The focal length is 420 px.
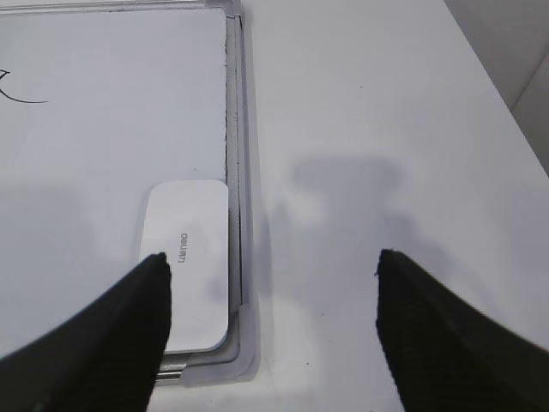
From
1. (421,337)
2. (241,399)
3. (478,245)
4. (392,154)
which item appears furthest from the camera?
(392,154)

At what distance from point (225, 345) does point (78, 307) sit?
0.11 meters

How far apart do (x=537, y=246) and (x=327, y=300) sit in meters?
0.18

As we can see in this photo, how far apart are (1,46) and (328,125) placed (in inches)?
15.15

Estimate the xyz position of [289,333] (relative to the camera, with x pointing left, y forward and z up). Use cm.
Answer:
(-0.9, 30.0, -10.2)

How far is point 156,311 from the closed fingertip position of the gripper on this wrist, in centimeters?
3.3

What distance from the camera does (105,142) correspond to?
39.6cm

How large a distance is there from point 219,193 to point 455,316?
25.2 cm

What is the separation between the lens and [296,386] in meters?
0.28

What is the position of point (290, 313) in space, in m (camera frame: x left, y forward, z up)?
(-0.010, 0.308, -0.090)

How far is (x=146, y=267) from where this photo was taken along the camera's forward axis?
0.10 m

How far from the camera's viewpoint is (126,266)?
0.32 m

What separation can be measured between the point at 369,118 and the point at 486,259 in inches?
6.78

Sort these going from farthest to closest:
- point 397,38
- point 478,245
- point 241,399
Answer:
point 397,38, point 478,245, point 241,399

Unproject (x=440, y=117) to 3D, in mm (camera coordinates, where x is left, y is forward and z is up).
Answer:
(-165, 427, 74)

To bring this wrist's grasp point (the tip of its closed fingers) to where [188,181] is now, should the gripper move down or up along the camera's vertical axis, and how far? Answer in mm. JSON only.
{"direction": "up", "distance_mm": 32}

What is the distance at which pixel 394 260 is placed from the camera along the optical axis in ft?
0.36

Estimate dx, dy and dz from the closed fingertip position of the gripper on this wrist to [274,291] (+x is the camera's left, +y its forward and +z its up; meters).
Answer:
(0.000, 0.196, -0.051)

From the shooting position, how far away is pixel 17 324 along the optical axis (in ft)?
0.97

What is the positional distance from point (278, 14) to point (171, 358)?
424 millimetres

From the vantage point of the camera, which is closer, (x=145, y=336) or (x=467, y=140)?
(x=145, y=336)

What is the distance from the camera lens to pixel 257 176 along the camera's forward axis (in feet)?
1.25

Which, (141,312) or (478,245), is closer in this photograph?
(141,312)

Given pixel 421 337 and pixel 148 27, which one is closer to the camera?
pixel 421 337

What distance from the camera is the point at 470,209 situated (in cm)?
36.2

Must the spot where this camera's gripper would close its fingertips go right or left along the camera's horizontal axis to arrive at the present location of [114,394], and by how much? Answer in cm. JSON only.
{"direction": "left", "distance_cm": 3.0}

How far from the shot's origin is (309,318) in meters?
0.31
